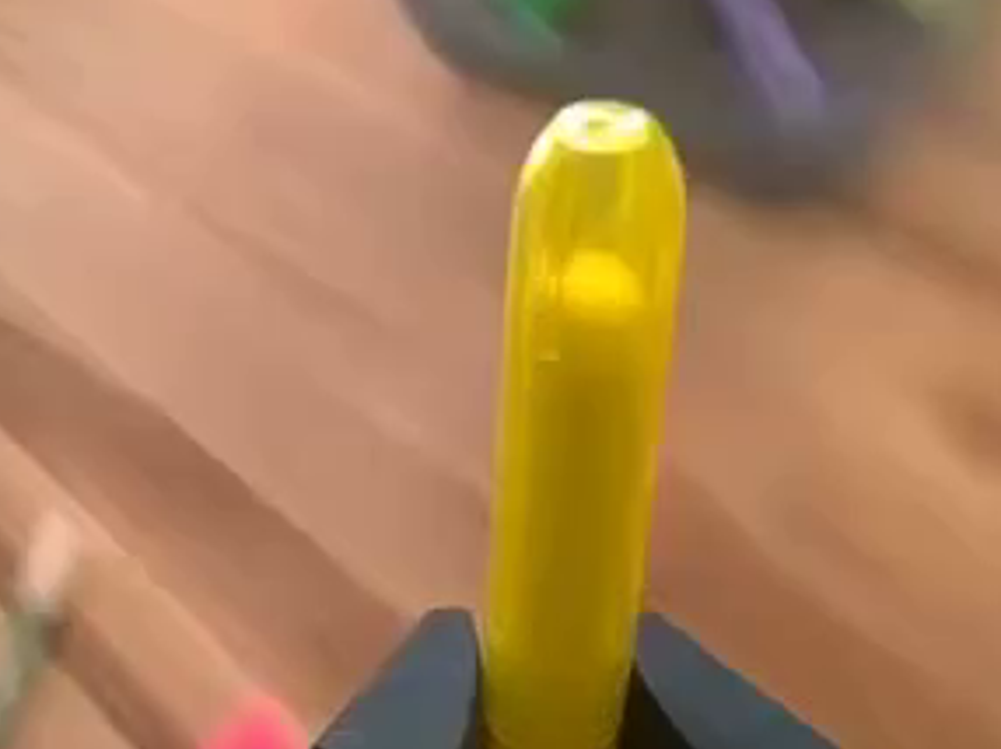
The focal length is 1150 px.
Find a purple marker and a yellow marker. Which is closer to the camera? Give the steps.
Purple marker: at (764, 50), depth ≈ 36.3 cm
Yellow marker: at (596, 267), depth ≈ 7.7 cm
Comparison: 7.7 < 36.3
Answer: yellow marker
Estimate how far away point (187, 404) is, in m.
0.402
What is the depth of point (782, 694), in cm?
30.8
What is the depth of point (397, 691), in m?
0.086
